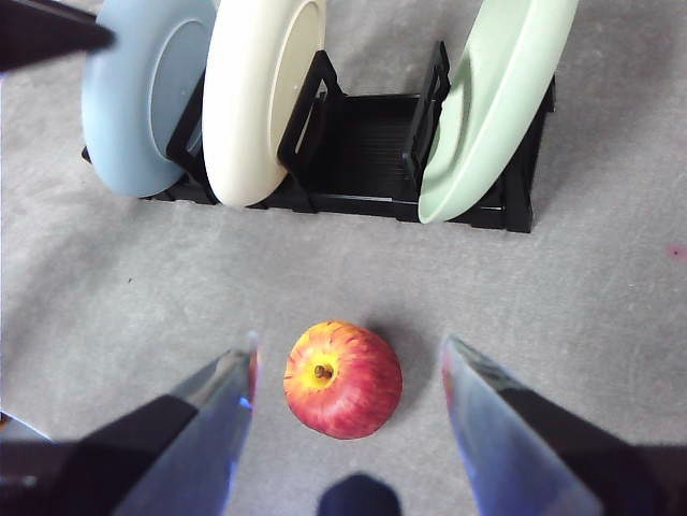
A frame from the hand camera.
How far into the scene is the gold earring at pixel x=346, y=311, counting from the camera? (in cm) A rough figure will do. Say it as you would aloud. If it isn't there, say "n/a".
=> n/a
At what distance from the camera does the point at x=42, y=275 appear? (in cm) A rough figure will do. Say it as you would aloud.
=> fifty-two centimetres
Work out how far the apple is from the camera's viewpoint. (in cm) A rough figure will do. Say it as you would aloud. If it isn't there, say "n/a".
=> twenty-eight centimetres
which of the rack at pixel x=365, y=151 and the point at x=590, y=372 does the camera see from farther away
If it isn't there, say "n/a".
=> the rack at pixel x=365, y=151
